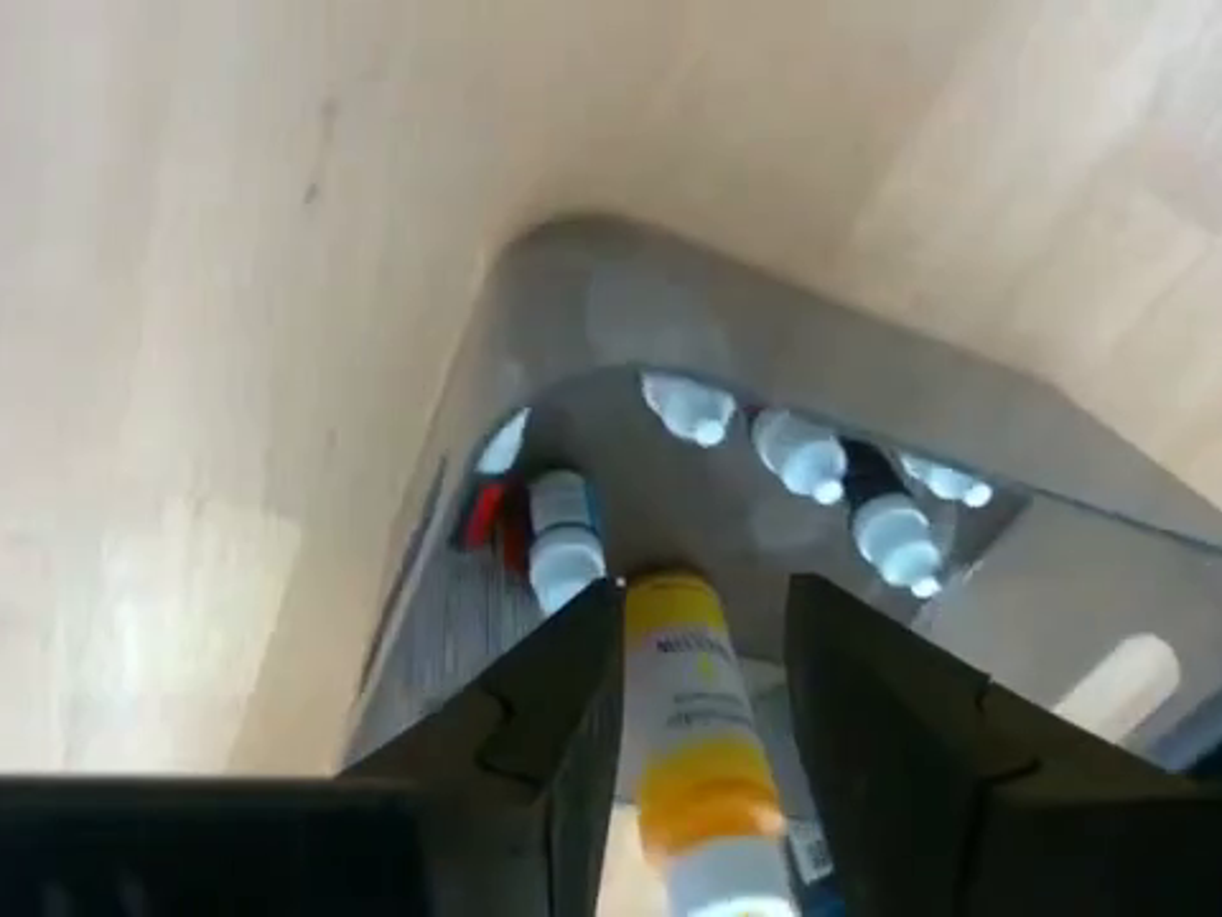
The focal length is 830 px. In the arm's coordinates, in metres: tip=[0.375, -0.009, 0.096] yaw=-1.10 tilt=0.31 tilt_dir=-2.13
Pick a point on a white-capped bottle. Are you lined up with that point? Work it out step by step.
White-capped bottle: pixel (566, 536)
Where the gripper would land: (607, 295)
Error right in the image ≈ -0.015 m
Error up in the image ≈ -0.045 m
Image right, in the arm's axes = (cos(yaw), sin(yaw)) = (cos(-1.10), sin(-1.10)) = (0.454, -0.891)
Image up, in the arm's axes = (-sin(yaw), cos(yaw)) = (0.891, 0.454)
Move = error right * image right + error up * image up = -0.015 * (0.454, -0.891) + (-0.045) * (0.891, 0.454) = (-0.047, -0.007) m
New position = tip + move = (0.375, -0.009) + (-0.047, -0.007) = (0.328, -0.016) m
Length of the move = sqrt((-0.047)^2 + (-0.007)^2) = 0.048 m
Lined up (within 0.02 m)? 0.048 >= 0.02, so no
